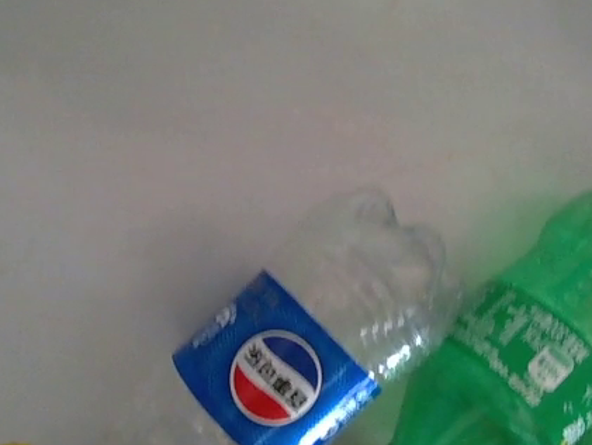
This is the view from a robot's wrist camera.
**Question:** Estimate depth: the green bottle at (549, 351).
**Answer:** The green bottle at (549, 351) sits about 17.6 centimetres away.

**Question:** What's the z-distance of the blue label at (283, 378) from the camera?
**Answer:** I'd say 16.0 centimetres.

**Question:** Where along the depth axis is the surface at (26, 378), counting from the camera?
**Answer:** 19.5 centimetres from the camera.

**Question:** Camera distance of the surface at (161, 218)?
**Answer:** That's 20.7 centimetres.

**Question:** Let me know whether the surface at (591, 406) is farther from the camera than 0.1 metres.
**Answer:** yes

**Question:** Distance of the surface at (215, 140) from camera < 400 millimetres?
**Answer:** yes

